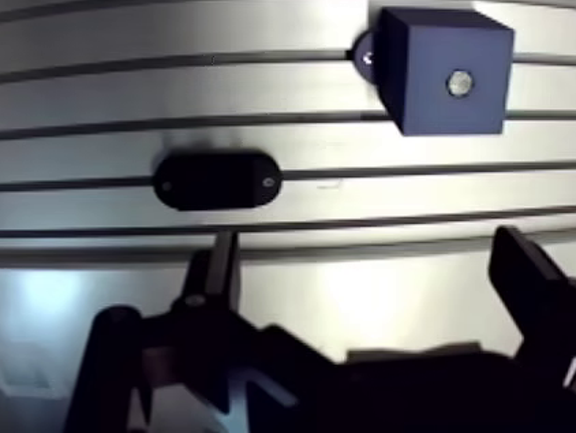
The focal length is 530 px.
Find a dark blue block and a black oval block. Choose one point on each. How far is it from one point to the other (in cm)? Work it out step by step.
Dark blue block: at (433, 43), depth ≈ 31.0 cm
Black oval block: at (206, 180), depth ≈ 41.2 cm
Gap across the image ≈ 17.5 cm
Depth gap = 41.2 - 31.0 = 10.2 cm
Straight-line distance = √(gap across the image² + depth gap²) = √(17.5² + 10.2²) = 20.3 cm
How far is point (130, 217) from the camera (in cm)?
44.3
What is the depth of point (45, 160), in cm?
41.3
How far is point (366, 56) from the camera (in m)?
0.37
